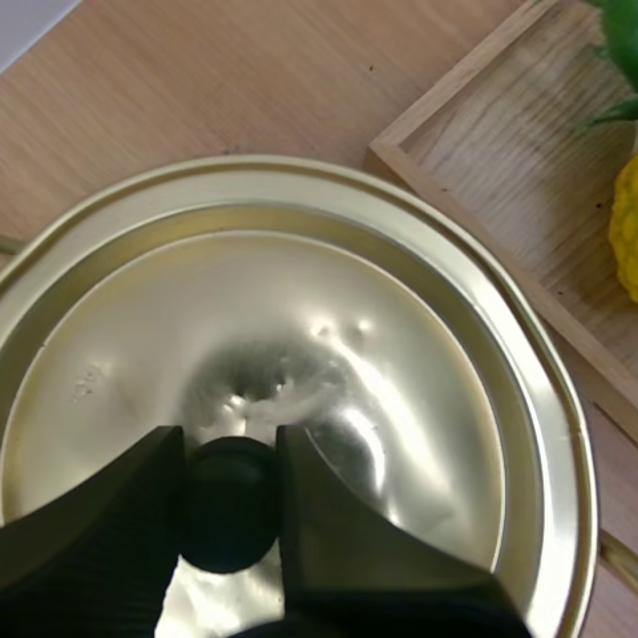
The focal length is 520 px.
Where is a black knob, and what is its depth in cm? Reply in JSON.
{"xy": [229, 503], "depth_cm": 11.6}
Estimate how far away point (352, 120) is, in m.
0.232
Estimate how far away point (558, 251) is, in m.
0.211
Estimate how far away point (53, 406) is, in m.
0.150
